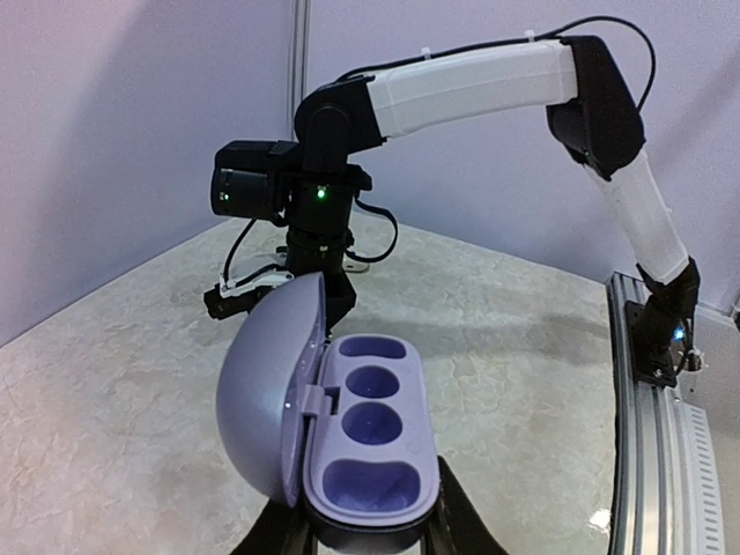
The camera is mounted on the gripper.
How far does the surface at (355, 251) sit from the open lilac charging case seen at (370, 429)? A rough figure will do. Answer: 58 cm
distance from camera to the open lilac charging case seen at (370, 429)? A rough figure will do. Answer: 9 cm
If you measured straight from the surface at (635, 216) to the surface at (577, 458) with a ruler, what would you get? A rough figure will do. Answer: 26 cm
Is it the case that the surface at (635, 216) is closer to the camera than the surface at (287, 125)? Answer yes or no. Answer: yes
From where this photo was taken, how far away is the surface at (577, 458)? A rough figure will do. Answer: 32 cm
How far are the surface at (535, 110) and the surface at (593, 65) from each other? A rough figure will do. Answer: 39 cm
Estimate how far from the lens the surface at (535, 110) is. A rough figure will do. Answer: 61 cm
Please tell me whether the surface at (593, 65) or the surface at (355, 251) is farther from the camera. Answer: the surface at (355, 251)
